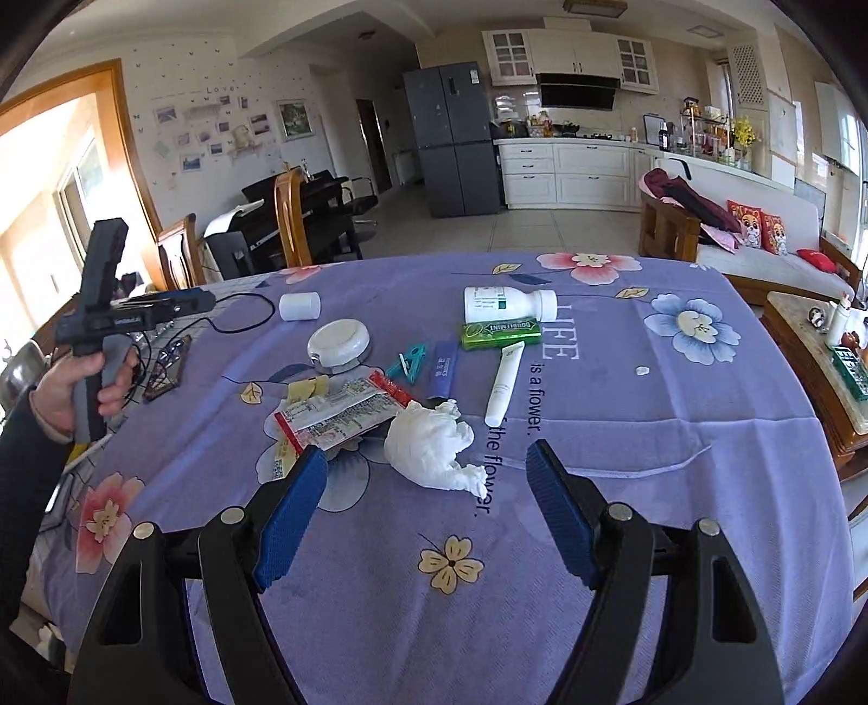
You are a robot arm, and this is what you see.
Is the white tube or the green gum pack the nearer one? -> white tube
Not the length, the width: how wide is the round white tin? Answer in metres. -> 0.069
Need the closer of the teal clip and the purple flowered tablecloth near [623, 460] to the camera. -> purple flowered tablecloth
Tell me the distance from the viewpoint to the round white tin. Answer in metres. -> 0.347
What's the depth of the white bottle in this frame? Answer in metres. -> 0.330
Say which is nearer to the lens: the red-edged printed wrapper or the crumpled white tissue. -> crumpled white tissue
